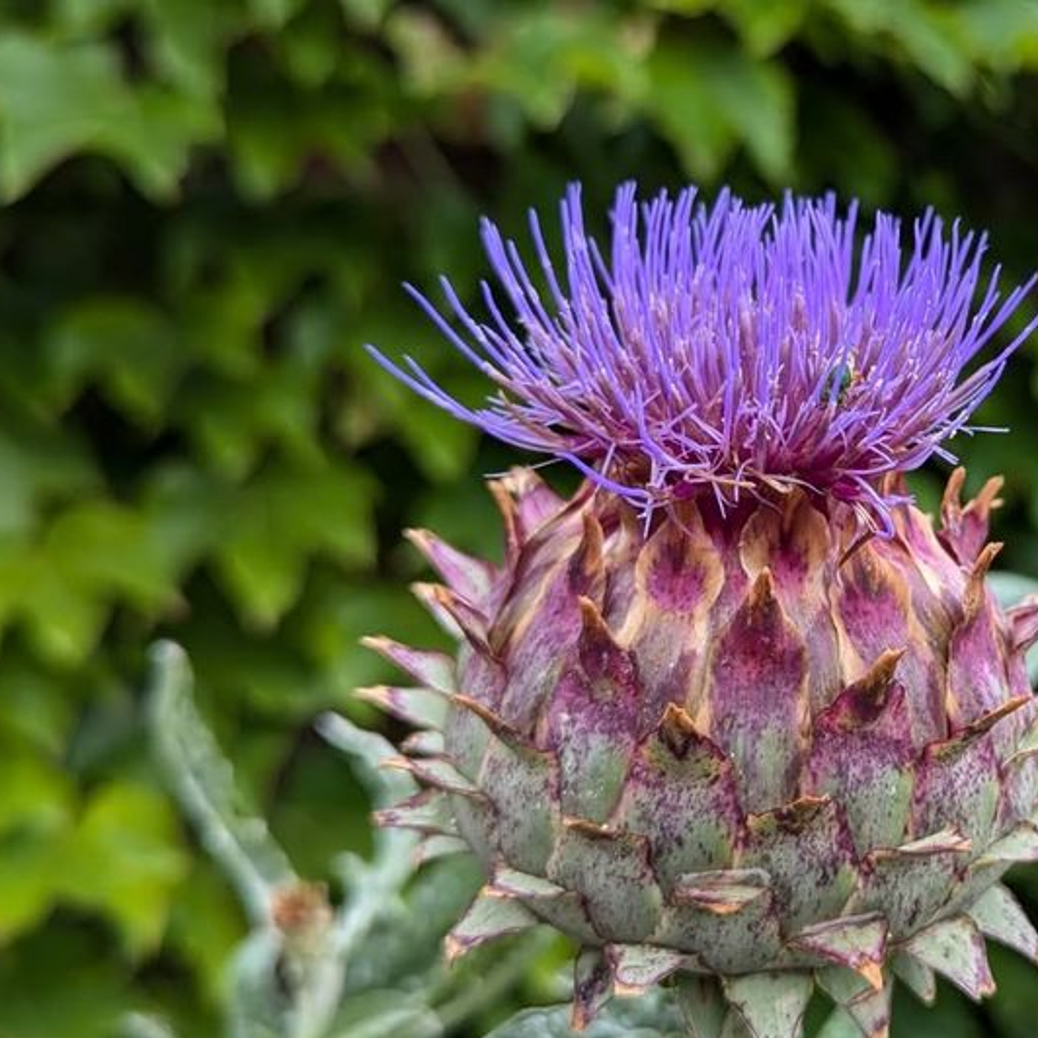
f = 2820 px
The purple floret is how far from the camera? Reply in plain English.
Relative to the camera, the purple floret sits at a depth of 30.3 cm.

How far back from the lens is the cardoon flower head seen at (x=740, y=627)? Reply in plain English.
From the viewpoint of this photo, the cardoon flower head seen at (x=740, y=627) is 29.7 cm away.

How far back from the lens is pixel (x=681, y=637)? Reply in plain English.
Seen from the camera, pixel (x=681, y=637) lies at a depth of 30.0 cm.

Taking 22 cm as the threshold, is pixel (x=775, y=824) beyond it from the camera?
yes

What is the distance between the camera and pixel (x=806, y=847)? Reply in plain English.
The range from the camera to pixel (x=806, y=847) is 29.3 cm.

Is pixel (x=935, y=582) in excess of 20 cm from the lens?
yes

